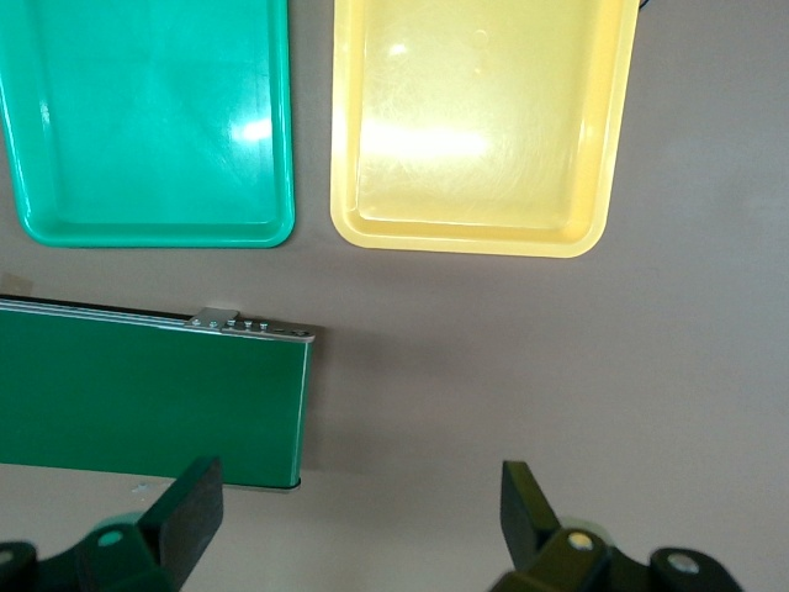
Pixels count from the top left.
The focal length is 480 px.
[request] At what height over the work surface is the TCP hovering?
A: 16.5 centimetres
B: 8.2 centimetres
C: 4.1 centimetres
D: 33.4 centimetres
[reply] D
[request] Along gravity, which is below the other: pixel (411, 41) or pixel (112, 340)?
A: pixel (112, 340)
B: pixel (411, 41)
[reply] B
